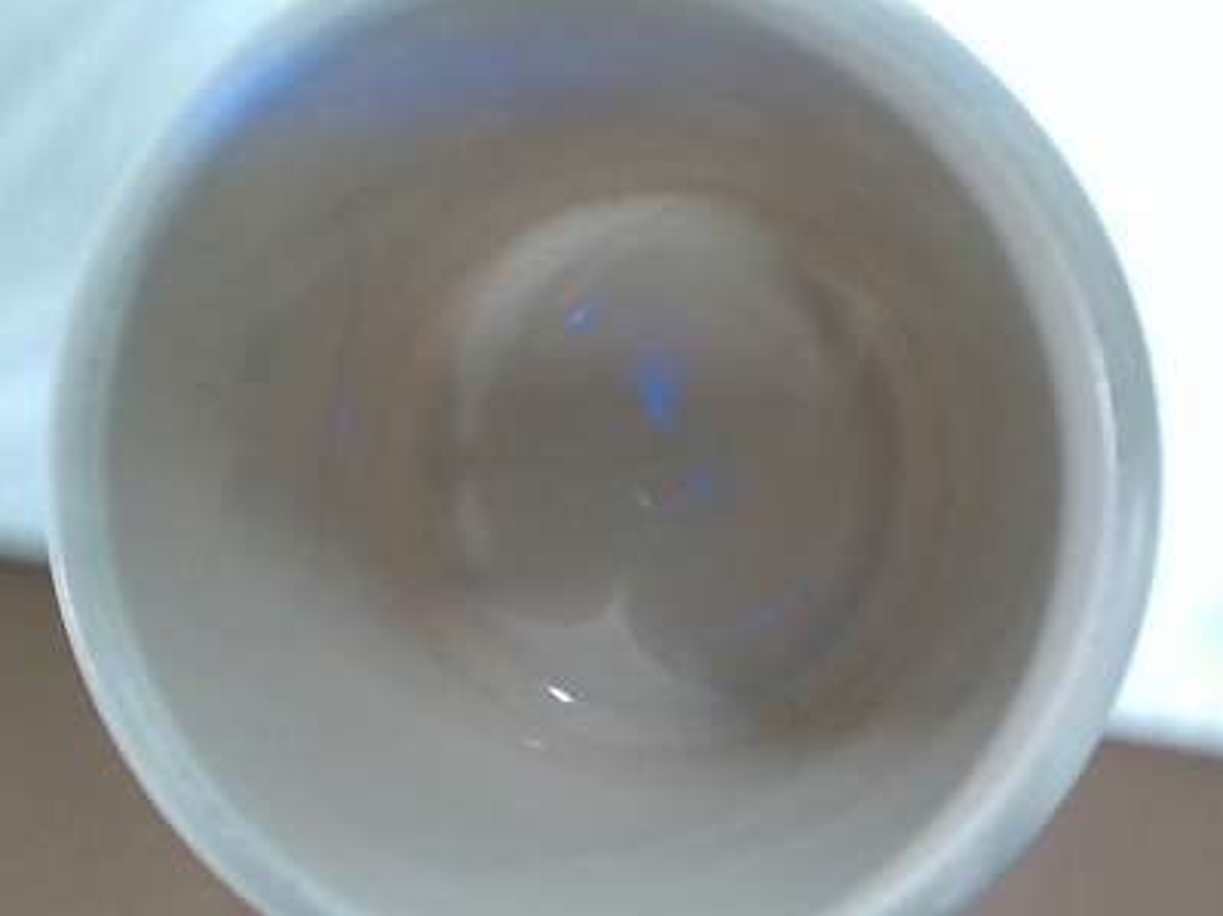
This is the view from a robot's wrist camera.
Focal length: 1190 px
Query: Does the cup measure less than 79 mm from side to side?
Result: no
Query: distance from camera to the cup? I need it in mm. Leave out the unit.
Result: 188
